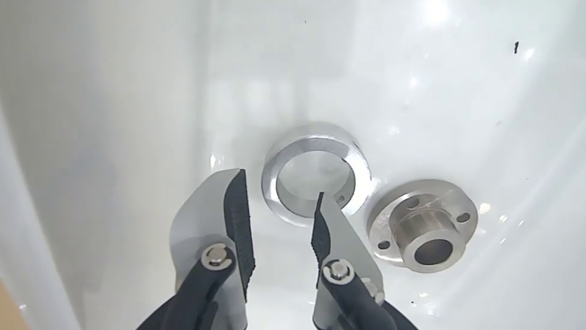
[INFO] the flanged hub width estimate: 1.9 inches.
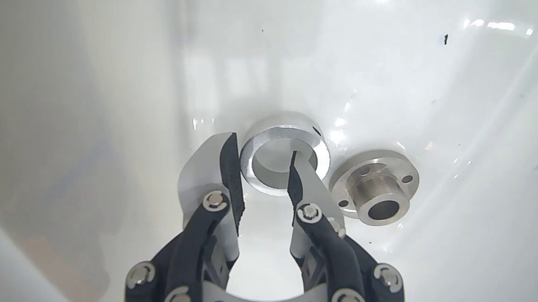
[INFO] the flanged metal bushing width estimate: 1.8 inches.
